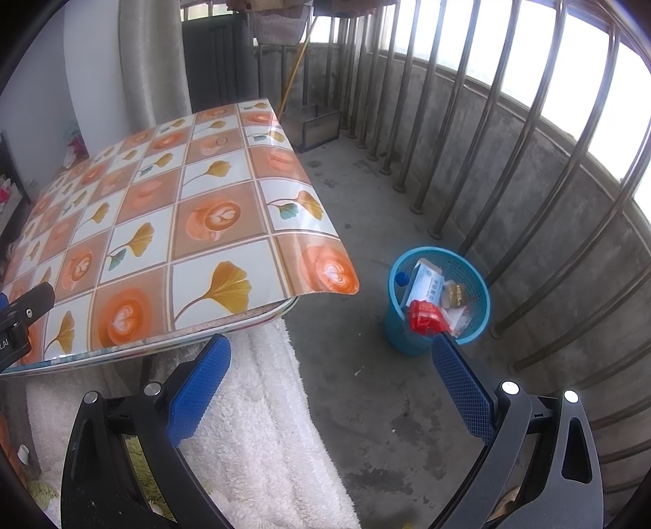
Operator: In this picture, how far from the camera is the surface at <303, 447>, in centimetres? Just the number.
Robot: 17.5
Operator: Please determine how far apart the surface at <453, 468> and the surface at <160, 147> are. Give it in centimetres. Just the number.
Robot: 94.6
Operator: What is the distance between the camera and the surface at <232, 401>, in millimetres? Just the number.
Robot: 179
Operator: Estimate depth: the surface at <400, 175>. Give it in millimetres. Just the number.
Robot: 1020
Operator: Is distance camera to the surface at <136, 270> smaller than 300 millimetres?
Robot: yes
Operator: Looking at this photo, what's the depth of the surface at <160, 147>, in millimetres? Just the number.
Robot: 323
